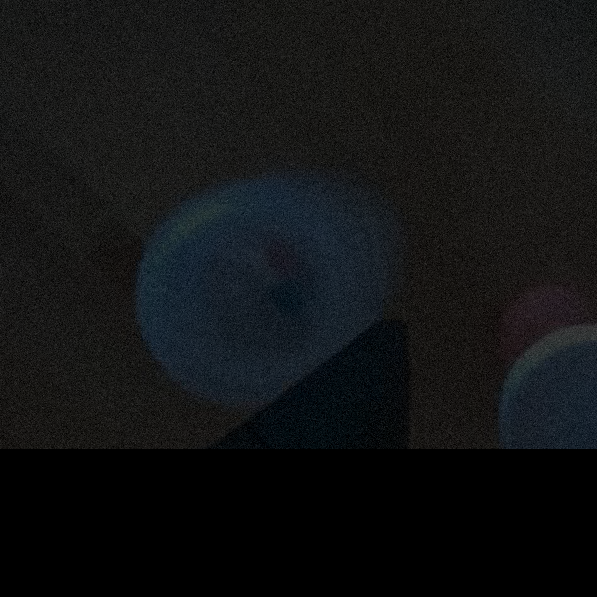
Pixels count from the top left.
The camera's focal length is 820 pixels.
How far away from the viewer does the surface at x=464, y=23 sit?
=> 165 mm from the camera.
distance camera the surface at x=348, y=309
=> I'd say 113 mm.
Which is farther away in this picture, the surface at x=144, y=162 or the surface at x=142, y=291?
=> The surface at x=144, y=162, by depth.
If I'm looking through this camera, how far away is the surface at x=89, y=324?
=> 349 mm.
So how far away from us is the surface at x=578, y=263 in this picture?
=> I'd estimate 165 mm.
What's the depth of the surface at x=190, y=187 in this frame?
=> Estimated at 180 mm.
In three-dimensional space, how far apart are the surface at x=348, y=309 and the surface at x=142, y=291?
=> It comes to 28 mm.
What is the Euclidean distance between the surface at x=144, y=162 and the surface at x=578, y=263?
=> Just about 94 mm.
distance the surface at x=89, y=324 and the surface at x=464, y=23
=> It's about 231 mm.
